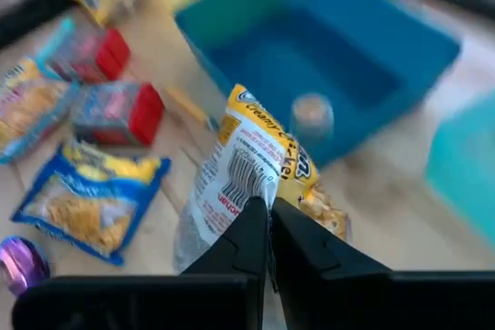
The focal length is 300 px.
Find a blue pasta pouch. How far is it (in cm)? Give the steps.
Pixel: (91, 195)
Endpoints: (69, 241), (107, 154)
Size in pixels = sqrt((107 - 69)**2 + (241 - 154)**2) = 95 px
Actual size ~ 9.2 cm
Depth = focal length * actual size / size in pixels = 300 * 9.2 / 95 = 29.1 cm
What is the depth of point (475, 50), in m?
0.327
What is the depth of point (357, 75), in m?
0.341
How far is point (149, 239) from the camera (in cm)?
29.3
